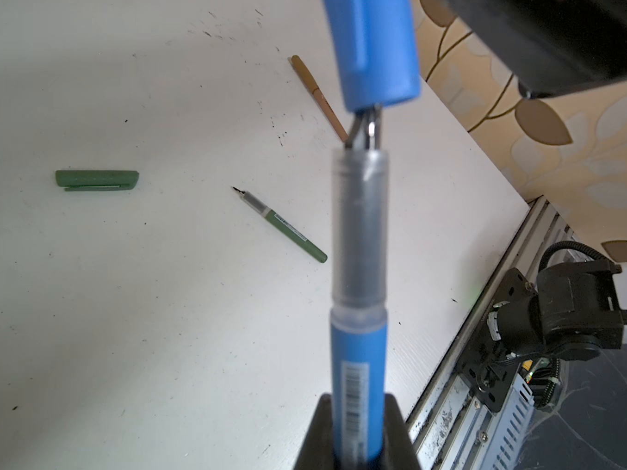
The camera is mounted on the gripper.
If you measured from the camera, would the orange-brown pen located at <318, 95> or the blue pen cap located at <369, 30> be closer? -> The blue pen cap is the nearer one.
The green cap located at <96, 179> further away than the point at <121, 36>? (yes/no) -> no
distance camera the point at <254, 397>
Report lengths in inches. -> The depth is 11.2 inches.
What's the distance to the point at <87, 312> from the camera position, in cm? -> Roughly 27.6 centimetres.
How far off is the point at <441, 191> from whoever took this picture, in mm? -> That's 459 millimetres.
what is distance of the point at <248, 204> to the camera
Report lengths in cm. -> Estimated at 35.3 centimetres.
